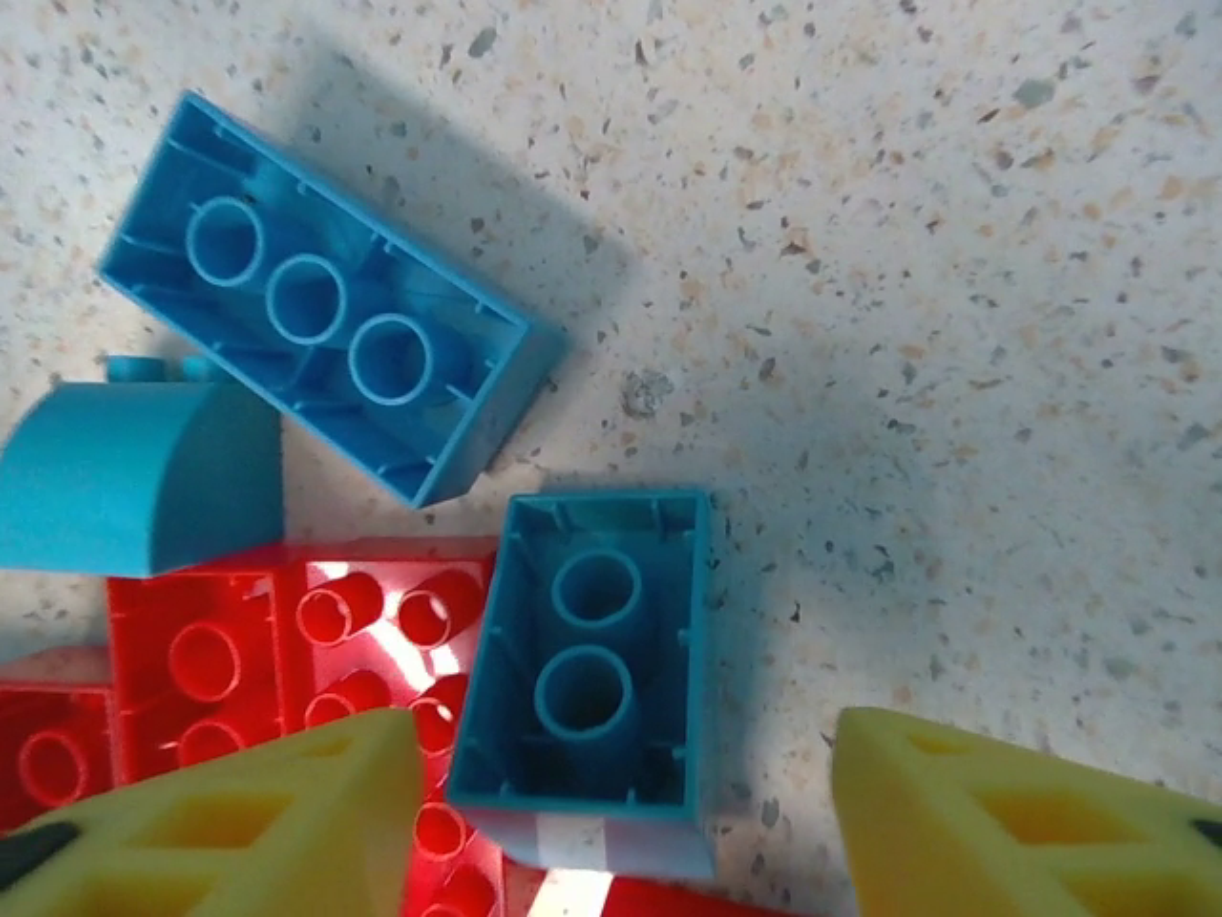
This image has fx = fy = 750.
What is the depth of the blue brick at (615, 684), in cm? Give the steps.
Actual size: about 3.1 cm
Edge pixels: (472, 684), (705, 684)
Size in the image = 705 - 472 = 233 px
Depth = focal length * actual size / size in the image = 750 * 3.1 / 233 = 10.0 cm
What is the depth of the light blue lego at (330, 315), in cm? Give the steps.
Actual size: about 6.6 cm
Edge pixels: (139, 187), (508, 435)
Size in the image = sqrt((508 - 139)^2 + (435 - 187)^2) = 445 px
Depth = focal length * actual size / size in the image = 750 * 6.6 / 445 = 11.1 cm
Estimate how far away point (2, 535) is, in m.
0.11
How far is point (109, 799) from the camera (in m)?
0.07
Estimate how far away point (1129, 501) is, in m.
0.11
